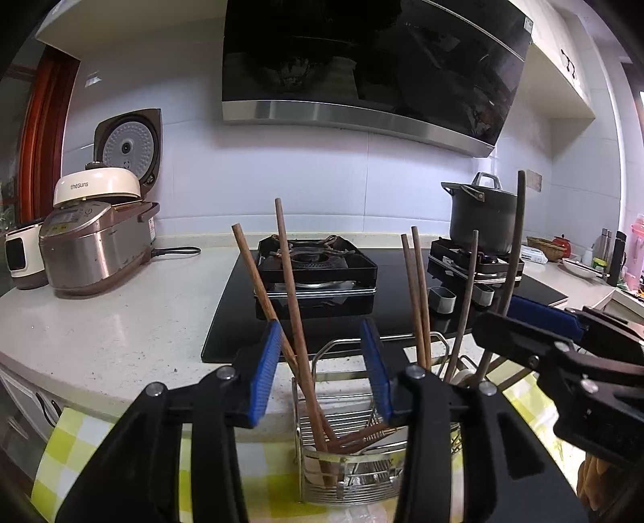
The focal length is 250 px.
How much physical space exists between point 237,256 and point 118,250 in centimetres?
31.2

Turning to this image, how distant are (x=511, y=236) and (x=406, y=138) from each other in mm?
462

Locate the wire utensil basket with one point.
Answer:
(351, 462)

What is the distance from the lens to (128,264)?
16.73 inches

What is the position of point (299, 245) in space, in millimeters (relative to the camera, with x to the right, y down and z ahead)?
(-45, -40, 518)

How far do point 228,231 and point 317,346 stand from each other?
1.806 feet

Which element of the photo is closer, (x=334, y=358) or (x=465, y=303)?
(x=465, y=303)

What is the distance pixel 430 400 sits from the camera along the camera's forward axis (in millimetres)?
65

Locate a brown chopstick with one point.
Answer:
(296, 322)

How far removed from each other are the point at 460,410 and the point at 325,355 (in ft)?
0.730

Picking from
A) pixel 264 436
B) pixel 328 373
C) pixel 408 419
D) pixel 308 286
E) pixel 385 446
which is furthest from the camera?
pixel 308 286

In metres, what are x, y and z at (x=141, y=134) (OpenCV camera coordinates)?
(-0.514, -0.374, 0.502)

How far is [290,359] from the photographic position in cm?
16.7

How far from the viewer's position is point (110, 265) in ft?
1.210

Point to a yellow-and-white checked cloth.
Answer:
[60, 451]

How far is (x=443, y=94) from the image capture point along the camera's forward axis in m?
0.530

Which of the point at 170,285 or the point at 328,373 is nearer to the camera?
the point at 328,373

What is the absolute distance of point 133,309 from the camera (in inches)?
13.03

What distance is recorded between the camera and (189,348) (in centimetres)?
26.6

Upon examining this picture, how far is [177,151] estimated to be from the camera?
0.606 meters
